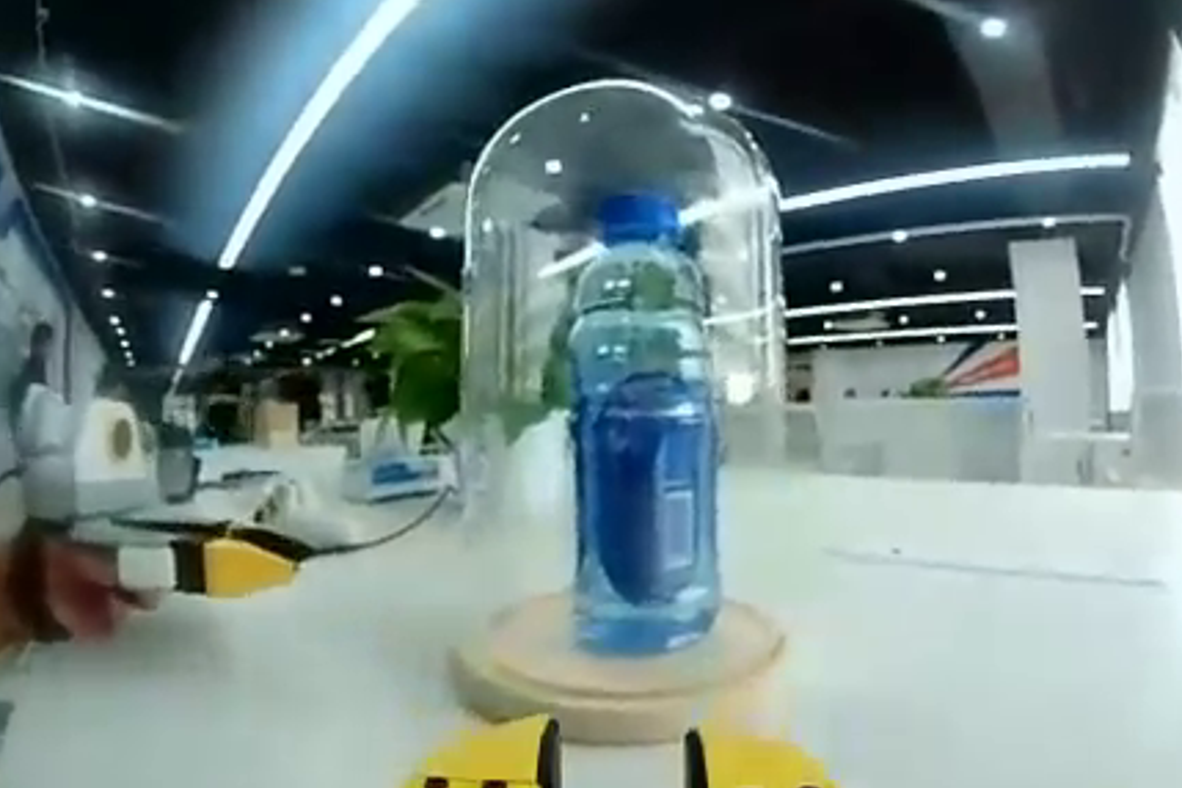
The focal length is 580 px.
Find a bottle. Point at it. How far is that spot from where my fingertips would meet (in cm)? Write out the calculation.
Where the fingertips would meet: pixel (678, 681), depth ≈ 12.8 cm
Bottle: pixel (637, 345), depth ≈ 23.7 cm
Ahead = object depth − fingertip depth = 23.7 − 12.8 = 10.9 cm
Right of the fingertips ≈ -0.8 cm
Down from the fingertips ≈ -9.6 cm
Total distance = √(ahead² + right² + down²) = √(10.9² + (-0.8)² + (-9.6)²) = 14.5 cm
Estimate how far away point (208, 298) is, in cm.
434.8
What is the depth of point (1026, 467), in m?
0.914
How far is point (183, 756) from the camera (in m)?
0.145
